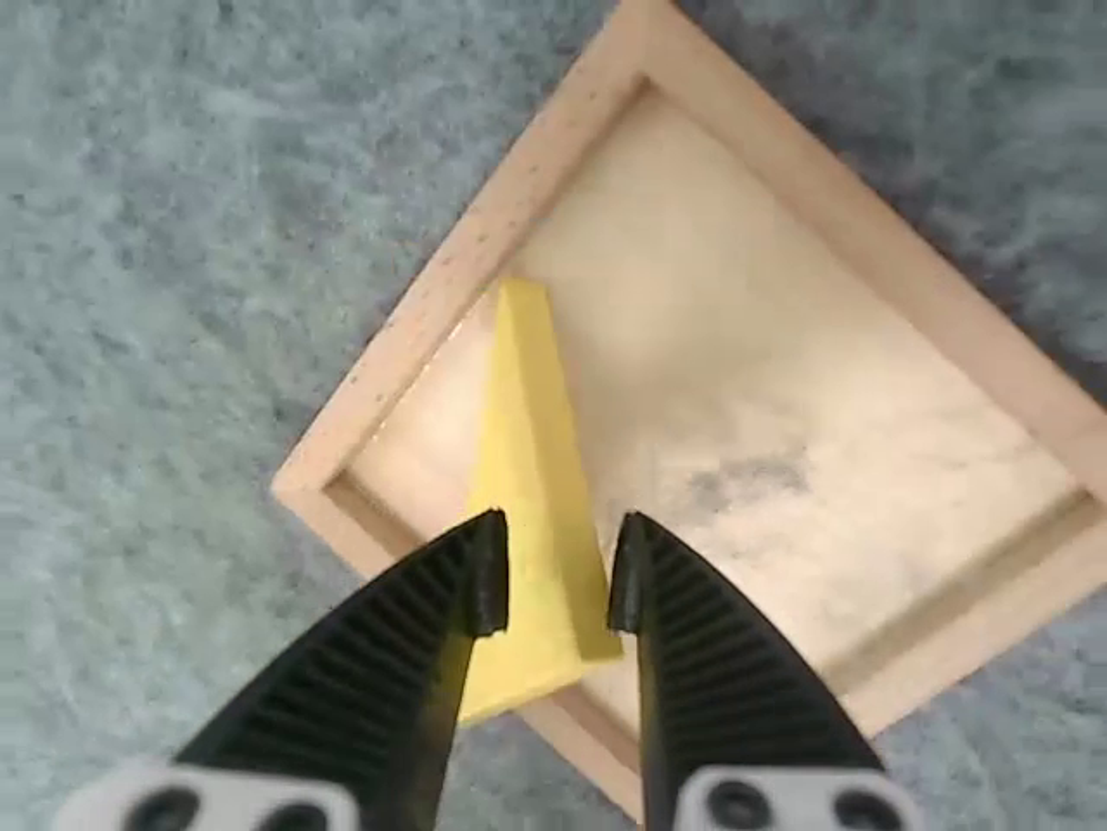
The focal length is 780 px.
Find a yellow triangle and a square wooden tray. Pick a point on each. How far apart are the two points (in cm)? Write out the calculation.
Yellow triangle: at (521, 393), depth ≈ 14.7 cm
Square wooden tray: at (793, 385), depth ≈ 14.4 cm
Difference in the image plane ≈ 5.0 cm
Depth difference = 14.7 - 14.4 = 0.3 cm
Total distance = √(difference in the image plane² + depth difference²) = √(5.0² + 0.3²) = 5.0 cm
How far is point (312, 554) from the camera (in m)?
0.196
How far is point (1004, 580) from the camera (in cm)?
13.6
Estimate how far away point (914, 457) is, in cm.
14.0
